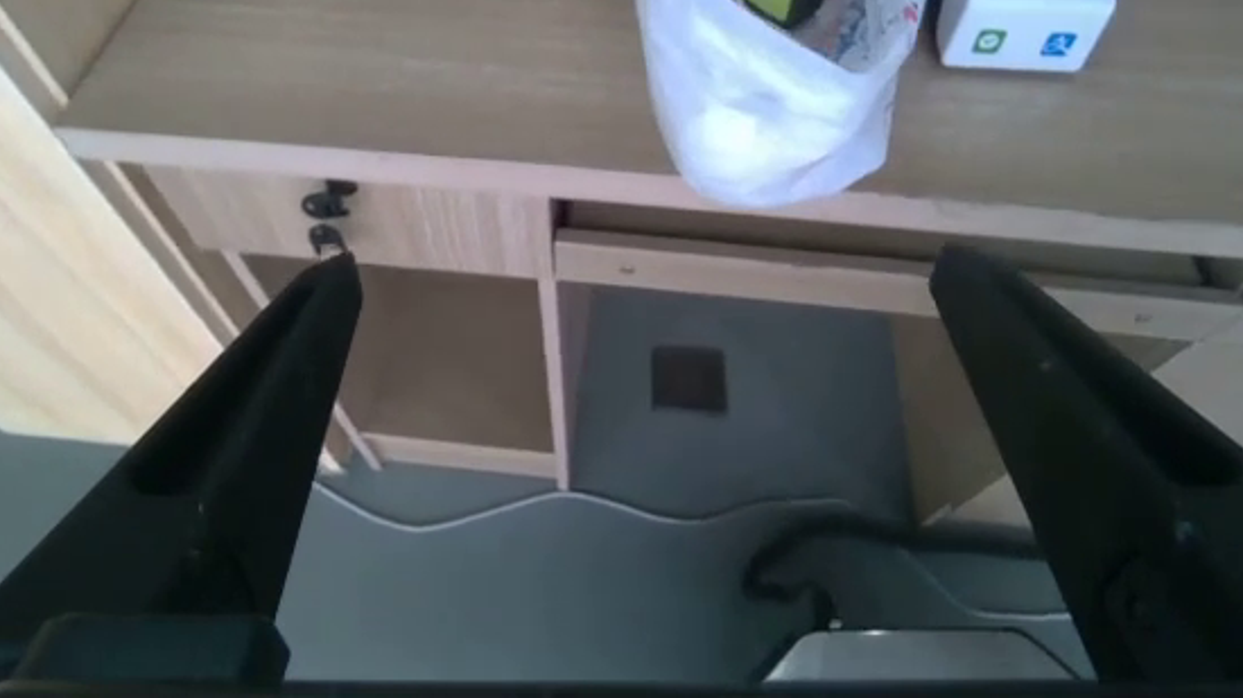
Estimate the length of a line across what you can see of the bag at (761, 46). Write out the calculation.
True span ≈ 13.0 cm
Opposite edges: (645, 46), (911, 46)
Span in pixels = 911 - 645 = 266 px
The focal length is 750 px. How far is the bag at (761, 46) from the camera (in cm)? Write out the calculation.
Distance = focal length · true span / span in pixels = 750 · 13.0 / 266 = 36.7 cm
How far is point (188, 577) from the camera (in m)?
0.076
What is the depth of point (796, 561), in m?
0.982
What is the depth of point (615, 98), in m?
0.471
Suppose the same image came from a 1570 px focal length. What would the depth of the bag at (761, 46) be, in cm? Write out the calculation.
Distance = focal length · true span / span in pixels = 1570 · 13.0 / 266 = 76.7 cm
